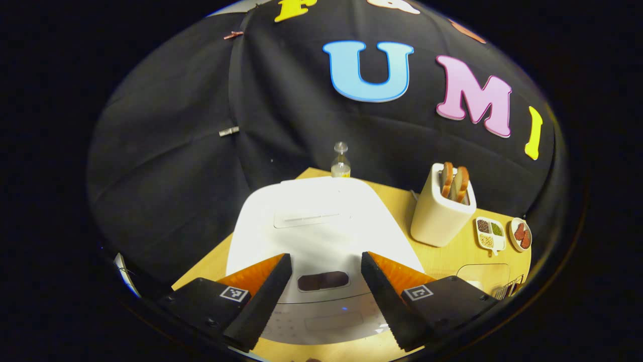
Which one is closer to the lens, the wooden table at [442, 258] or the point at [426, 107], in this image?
wooden table at [442, 258]
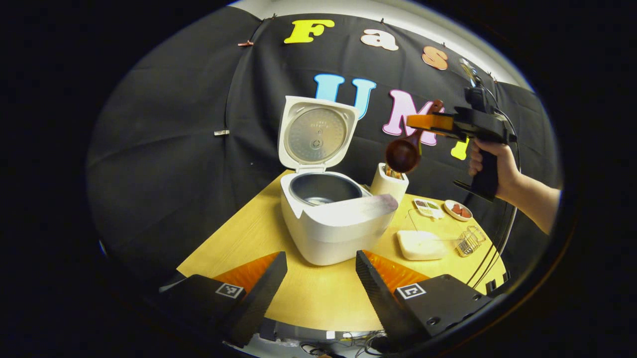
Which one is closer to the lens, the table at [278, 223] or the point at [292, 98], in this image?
point at [292, 98]
